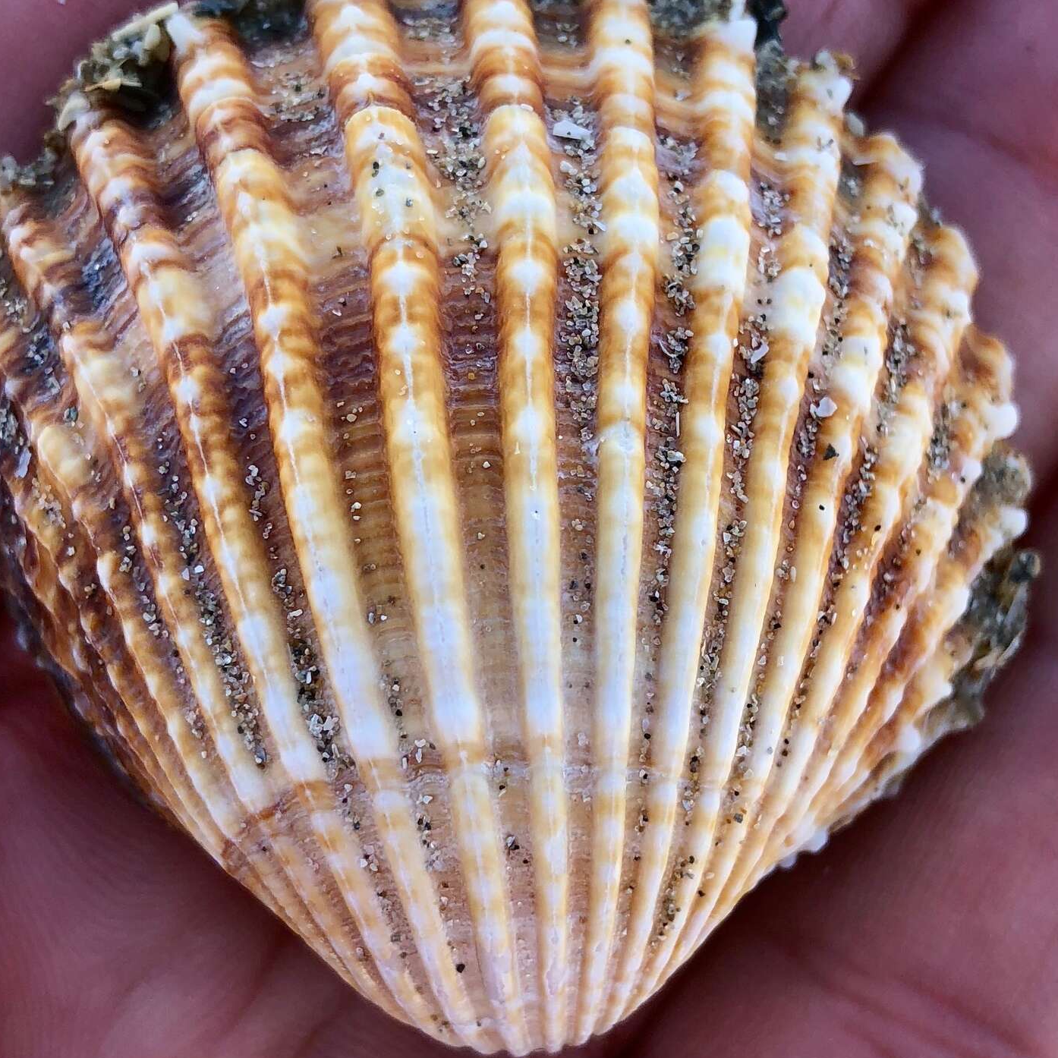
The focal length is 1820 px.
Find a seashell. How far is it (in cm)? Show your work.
Position in the image: (487, 456)
Edges: (152, 13), (790, 852)
Apparent size = √((790 - 152)² + (852 - 13)²) = 1054 px
Real size ≈ 5.0 cm
Distance = focal length × real size / apparent size = 1820 × 5.0 / 1054 = 8.6 cm
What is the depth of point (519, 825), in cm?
8.3
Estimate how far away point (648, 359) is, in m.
0.084
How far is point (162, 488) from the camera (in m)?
0.086
